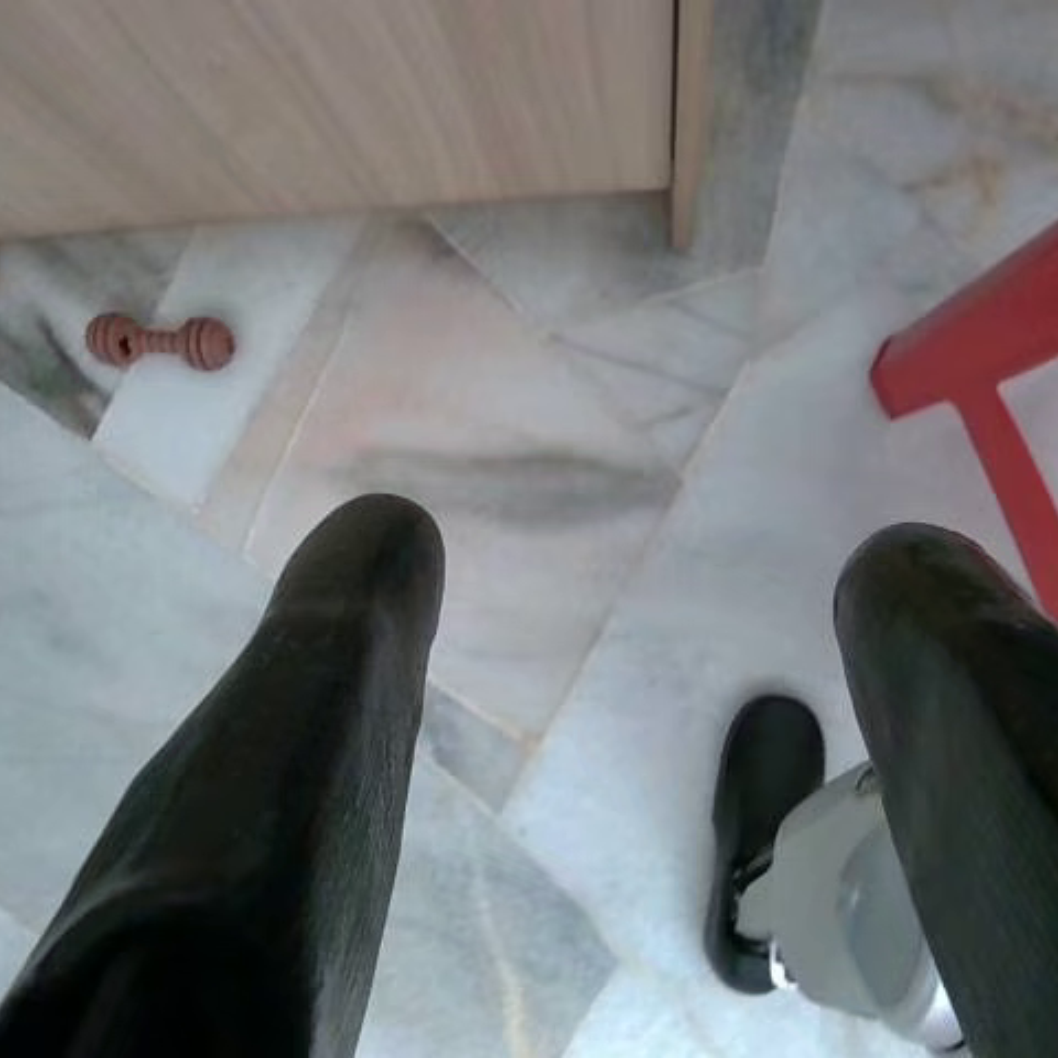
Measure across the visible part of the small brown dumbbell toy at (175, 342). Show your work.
True size ≈ 11.5 cm
Opposite edges: (86, 340), (234, 344)
Size in the image = √((234 − 86)² + (344 − 340)²) = 148 px
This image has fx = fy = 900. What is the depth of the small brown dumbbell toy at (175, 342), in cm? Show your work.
Depth = focal length × true size / size in the image = 900 × 11.5 / 148 = 69.9 cm
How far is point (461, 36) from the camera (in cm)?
41.8
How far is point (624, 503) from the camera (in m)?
0.653
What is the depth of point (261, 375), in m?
0.688
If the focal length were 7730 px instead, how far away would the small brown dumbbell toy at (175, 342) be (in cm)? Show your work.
Depth = focal length × true size / size in the image = 7730 × 11.5 / 148 = 600.6 cm
